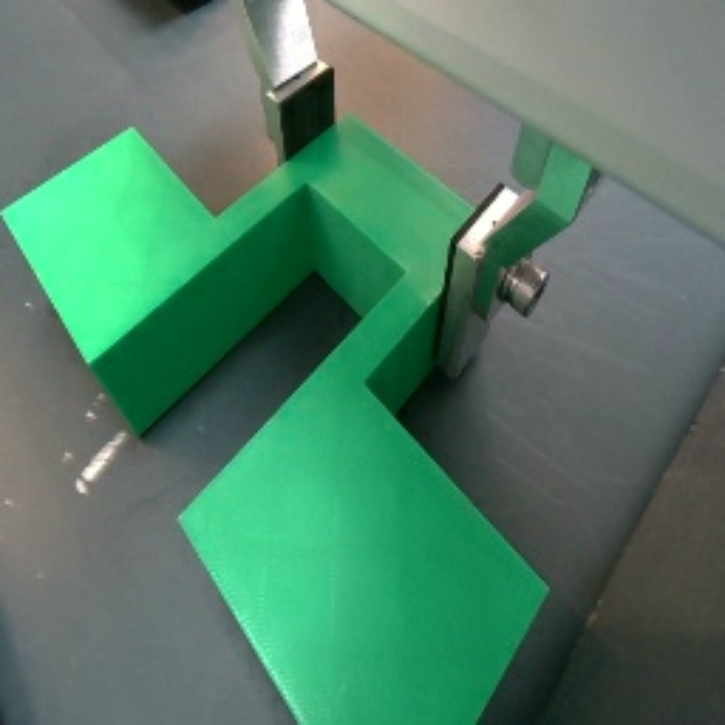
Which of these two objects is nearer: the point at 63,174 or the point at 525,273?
the point at 525,273

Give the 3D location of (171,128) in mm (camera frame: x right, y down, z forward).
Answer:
(-83, -79, 199)

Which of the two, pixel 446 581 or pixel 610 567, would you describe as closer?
pixel 446 581

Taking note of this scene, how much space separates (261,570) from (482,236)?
7.2 centimetres

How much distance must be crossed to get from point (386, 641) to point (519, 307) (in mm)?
66

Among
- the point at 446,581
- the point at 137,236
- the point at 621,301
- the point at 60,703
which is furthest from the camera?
the point at 621,301

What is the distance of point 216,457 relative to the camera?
131 mm

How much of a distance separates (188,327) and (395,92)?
137mm

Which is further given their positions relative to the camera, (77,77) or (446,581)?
(77,77)

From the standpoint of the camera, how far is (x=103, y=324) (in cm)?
11.3

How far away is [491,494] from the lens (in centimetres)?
12.4

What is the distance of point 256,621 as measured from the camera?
82 mm

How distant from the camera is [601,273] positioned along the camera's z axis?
0.158 meters

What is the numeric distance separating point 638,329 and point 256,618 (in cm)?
13.9

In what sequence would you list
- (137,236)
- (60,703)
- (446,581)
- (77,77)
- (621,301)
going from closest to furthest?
1. (446,581)
2. (60,703)
3. (137,236)
4. (621,301)
5. (77,77)

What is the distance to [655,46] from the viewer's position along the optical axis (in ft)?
0.159

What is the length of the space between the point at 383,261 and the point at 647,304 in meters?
0.098

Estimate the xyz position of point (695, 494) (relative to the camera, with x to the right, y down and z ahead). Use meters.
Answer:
(0.085, 0.025, 0.109)

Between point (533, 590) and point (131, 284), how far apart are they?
111 mm

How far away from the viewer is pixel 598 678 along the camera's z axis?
0.093 metres

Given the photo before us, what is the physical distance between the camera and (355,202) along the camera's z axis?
13.1 cm

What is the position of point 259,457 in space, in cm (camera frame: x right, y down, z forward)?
(-2.1, 1.6, 9.6)

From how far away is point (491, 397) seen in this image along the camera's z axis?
0.137 m
